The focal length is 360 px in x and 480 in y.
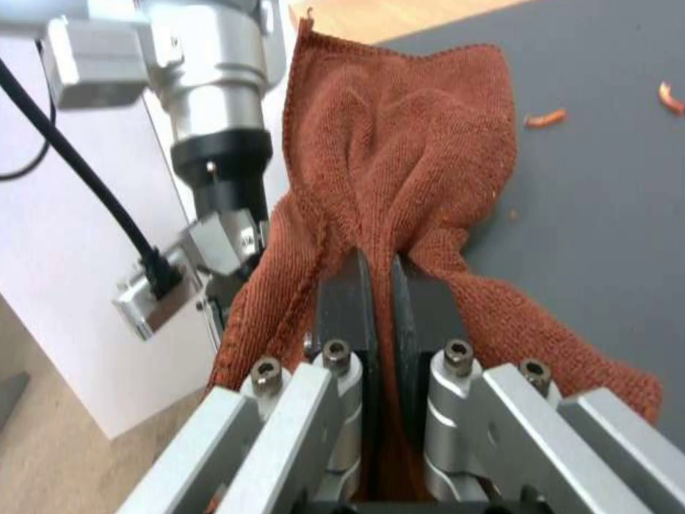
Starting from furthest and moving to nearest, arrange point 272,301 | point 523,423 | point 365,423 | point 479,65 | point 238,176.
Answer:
point 238,176, point 479,65, point 272,301, point 365,423, point 523,423

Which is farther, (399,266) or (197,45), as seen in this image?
(197,45)

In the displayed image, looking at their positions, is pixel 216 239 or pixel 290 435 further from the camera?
pixel 216 239

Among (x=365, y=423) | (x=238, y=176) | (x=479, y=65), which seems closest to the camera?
(x=365, y=423)

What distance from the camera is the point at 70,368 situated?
87.5 centimetres

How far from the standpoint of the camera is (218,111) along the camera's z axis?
240mm

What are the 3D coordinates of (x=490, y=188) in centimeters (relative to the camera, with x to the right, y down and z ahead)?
(6.2, -2.2, 15.0)

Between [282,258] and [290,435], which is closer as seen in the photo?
[290,435]

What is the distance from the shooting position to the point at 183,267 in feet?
0.72

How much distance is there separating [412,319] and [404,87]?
115 mm

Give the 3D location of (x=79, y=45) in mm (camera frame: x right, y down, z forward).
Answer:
(-143, -87, 195)

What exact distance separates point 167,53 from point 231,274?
0.11 metres

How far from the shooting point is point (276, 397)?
85mm

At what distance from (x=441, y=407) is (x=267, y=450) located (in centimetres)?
4.3

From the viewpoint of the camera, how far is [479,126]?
15.1cm

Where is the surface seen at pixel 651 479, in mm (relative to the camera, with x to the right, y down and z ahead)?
(53, 29, 61)

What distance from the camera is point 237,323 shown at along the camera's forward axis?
0.13 metres

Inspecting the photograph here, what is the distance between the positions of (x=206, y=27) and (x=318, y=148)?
0.453ft

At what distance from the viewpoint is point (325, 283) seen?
0.383 feet

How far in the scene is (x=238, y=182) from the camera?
0.25m

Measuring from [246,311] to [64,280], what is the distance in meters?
0.88

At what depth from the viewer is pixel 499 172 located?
0.15 metres

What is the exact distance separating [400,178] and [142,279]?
0.506 feet
